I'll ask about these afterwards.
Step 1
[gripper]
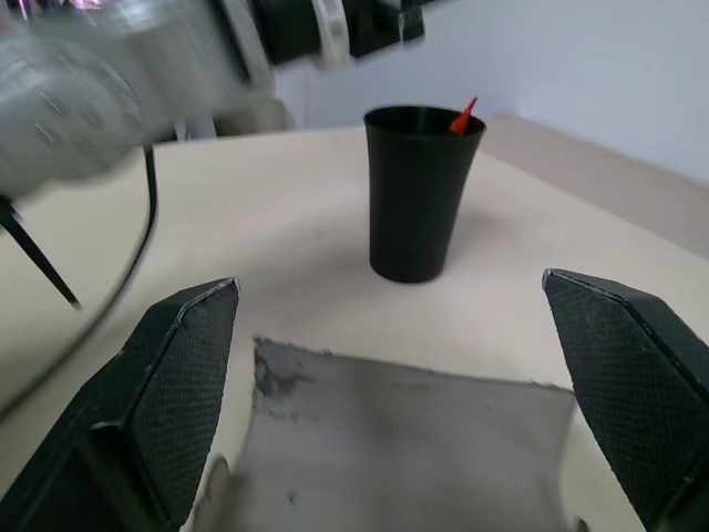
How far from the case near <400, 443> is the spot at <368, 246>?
about 7.7 in

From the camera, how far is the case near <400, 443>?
about 8.3 in

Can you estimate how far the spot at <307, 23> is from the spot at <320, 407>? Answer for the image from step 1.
about 6.9 in

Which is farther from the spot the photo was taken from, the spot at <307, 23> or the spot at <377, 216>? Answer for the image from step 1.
the spot at <377, 216>

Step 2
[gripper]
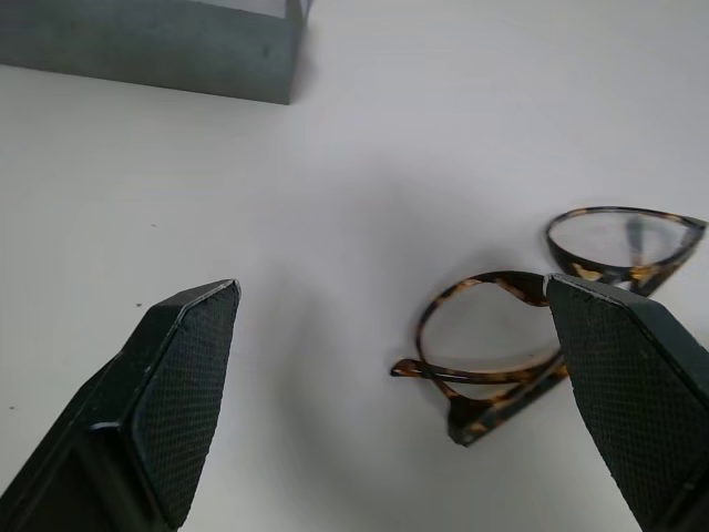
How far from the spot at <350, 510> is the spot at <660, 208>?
about 6.8 in

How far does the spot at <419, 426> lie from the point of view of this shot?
about 5.2 in

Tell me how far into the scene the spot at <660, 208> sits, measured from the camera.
about 7.2 in

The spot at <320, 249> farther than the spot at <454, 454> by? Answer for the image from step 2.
about 1.3 in

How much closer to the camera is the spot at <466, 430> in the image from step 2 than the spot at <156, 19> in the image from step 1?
1.0 in

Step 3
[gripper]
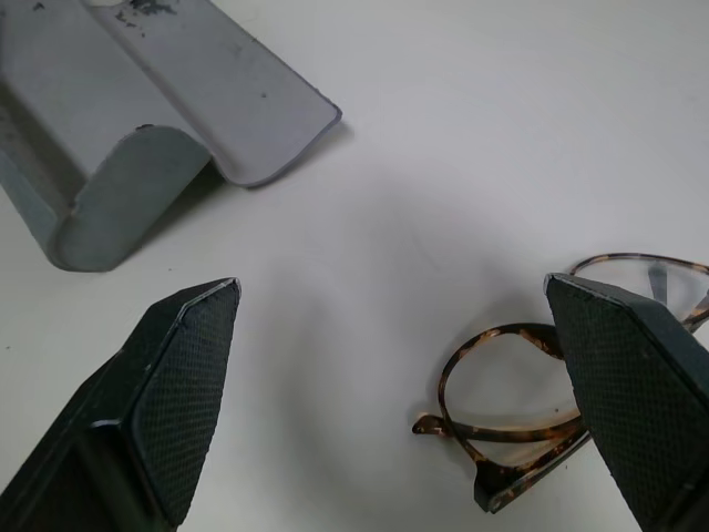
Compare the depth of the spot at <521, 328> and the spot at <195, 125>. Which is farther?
the spot at <195, 125>

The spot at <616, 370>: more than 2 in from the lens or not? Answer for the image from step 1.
yes

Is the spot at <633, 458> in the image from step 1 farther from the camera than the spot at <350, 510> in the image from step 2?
no

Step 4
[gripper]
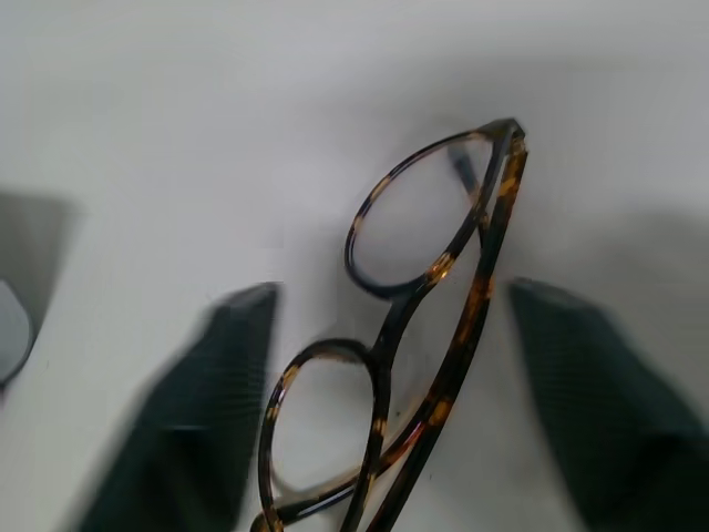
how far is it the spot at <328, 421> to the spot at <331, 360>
about 0.6 in

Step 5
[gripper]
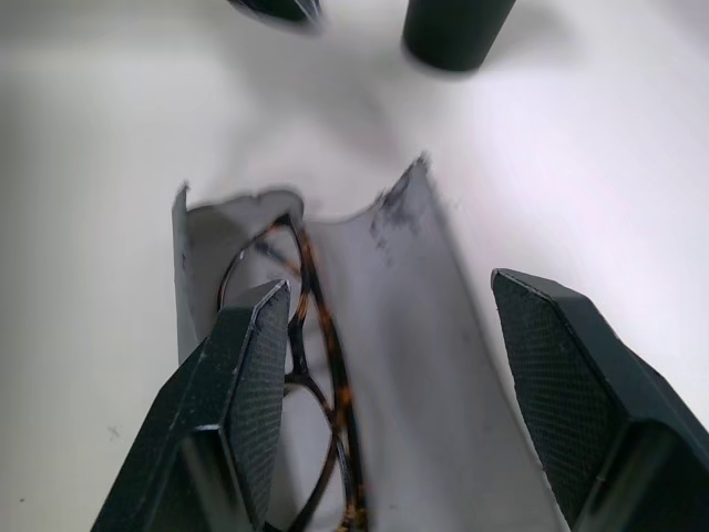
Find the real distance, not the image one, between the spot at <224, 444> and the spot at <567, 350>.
about 2.1 in

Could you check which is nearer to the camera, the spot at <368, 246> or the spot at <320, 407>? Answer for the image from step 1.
the spot at <320, 407>

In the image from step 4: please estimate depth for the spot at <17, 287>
about 6.7 in

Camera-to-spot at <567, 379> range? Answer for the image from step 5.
about 2.7 in

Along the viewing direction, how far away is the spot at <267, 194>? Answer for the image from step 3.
about 6.9 in

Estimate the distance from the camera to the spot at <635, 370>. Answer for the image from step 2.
about 2.7 in

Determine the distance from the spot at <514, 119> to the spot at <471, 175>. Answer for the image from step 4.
about 0.9 in

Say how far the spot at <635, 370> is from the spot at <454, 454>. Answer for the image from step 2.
about 2.8 in

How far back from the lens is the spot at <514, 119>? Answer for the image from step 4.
about 5.1 in

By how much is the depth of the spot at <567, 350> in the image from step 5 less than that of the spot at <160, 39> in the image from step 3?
5.9 in

